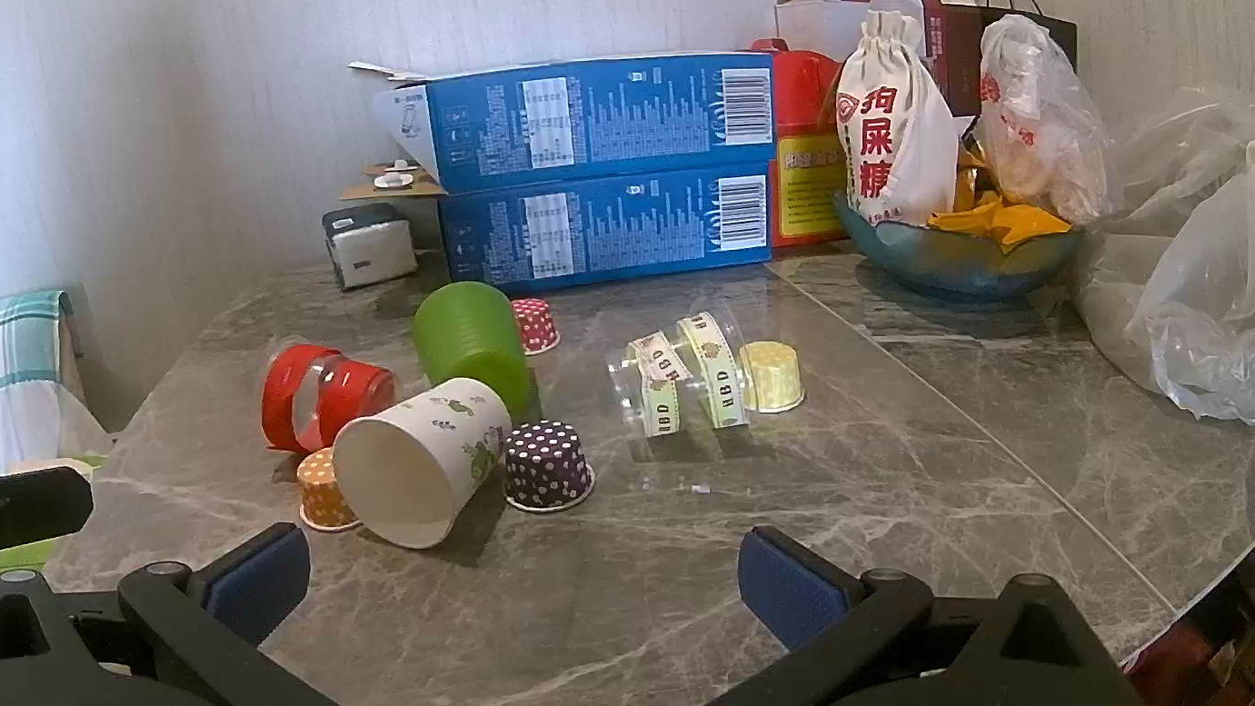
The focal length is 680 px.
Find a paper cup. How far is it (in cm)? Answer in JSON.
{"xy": [409, 467], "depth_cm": 29.7}
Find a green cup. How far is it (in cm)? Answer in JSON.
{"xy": [465, 327], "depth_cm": 40.3}
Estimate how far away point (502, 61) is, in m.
0.66
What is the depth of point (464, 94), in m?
0.52
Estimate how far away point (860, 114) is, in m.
0.48
